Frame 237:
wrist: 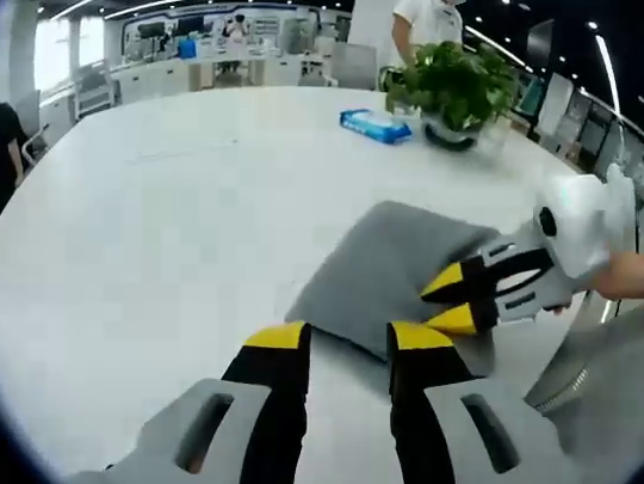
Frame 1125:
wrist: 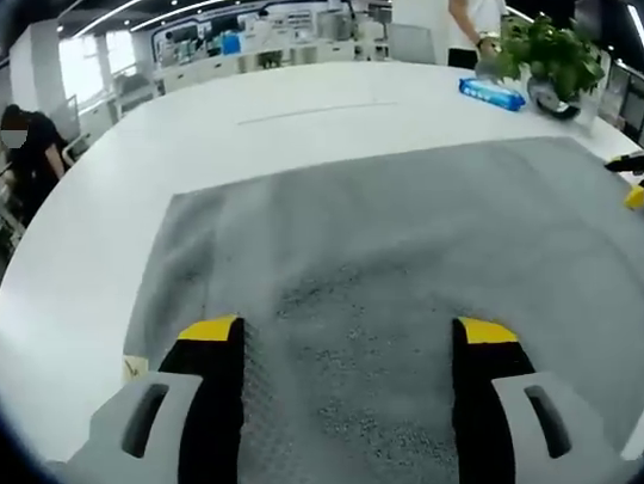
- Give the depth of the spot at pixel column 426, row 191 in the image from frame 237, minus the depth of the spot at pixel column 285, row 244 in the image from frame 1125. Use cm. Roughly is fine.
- 25 centimeters
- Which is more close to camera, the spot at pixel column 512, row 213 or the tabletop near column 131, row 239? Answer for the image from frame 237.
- The tabletop near column 131, row 239
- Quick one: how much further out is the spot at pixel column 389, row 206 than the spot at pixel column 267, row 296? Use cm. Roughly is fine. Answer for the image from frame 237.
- 4 centimeters
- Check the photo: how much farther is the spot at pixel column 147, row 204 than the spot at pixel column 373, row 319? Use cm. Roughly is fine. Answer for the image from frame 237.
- 10 centimeters
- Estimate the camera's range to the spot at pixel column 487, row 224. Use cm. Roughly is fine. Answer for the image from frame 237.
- 37 centimeters
